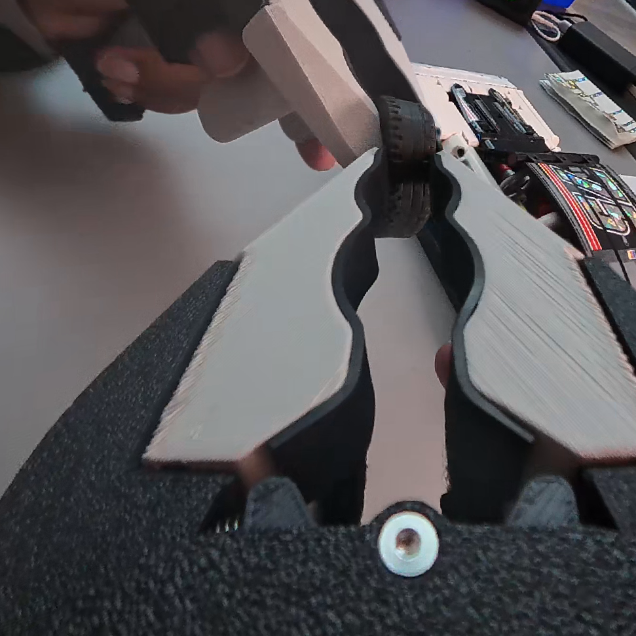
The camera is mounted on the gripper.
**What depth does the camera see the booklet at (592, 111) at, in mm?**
440 millimetres

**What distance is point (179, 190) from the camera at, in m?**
0.257 metres

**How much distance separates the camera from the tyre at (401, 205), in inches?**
5.8 inches

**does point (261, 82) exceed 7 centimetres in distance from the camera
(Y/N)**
Y

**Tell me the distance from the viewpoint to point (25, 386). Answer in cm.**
19.8 centimetres

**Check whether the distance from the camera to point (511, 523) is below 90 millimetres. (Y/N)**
Y

